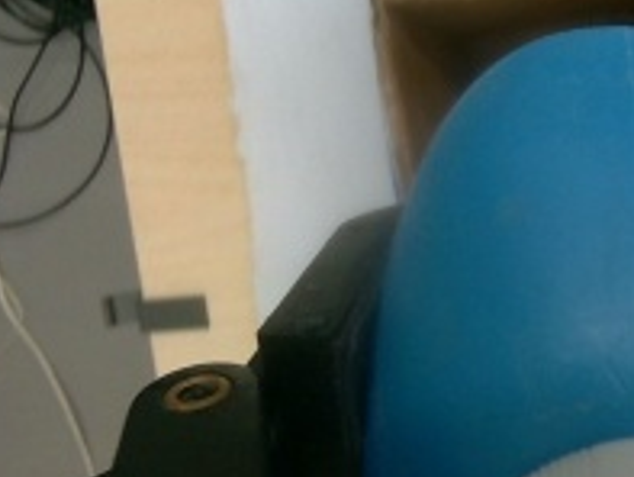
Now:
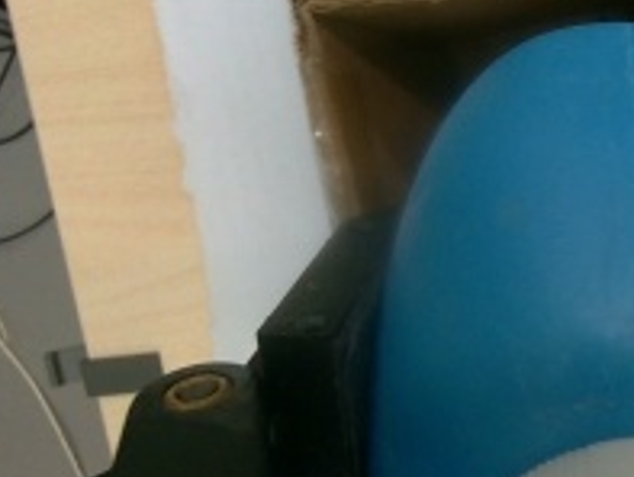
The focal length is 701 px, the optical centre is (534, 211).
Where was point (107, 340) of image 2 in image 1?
[161, 282]
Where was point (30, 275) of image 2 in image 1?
[47, 256]
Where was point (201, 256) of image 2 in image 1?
[246, 212]
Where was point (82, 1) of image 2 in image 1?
out of view
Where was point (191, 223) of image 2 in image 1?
[239, 185]
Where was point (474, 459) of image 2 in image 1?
on the gripper
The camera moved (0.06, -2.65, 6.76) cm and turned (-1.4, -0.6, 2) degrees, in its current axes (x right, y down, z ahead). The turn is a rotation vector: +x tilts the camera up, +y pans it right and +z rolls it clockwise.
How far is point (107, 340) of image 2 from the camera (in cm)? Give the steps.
Same point in image 1: (161, 282)
Lens distortion: small
With the camera's turn undone = (161, 282) rotated by (1.4, 0.6, -2) degrees = (174, 277)
Disparity in x = 174 - 107 = 67 px
Pixels from centre = 174 - 534 = -360 px
Depth = (focal length × move right - pixels from centre × move ahead) / disparity = (701 × 0.06 - (-360) × 6.76) / 67 = (42.06 - (-2433.6)) / 67 = 2475.66 / 67 = 37.0 cm
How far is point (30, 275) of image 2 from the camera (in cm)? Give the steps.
Same point in image 1: (47, 256)
Lens distortion: small
With the camera's turn undone = (47, 256) rotated by (1.4, 0.6, -2) degrees = (60, 255)
Disparity in x = 60 - 30 = 30 px
Pixels from centre = 60 - 534 = -474 px
Depth = (focal length × move right - pixels from centre × move ahead) / disparity = (701 × 0.06 - (-474) × 6.76) / 30 = (42.06 - (-3204.24)) / 30 = 3246.3 / 30 = 108.2 cm
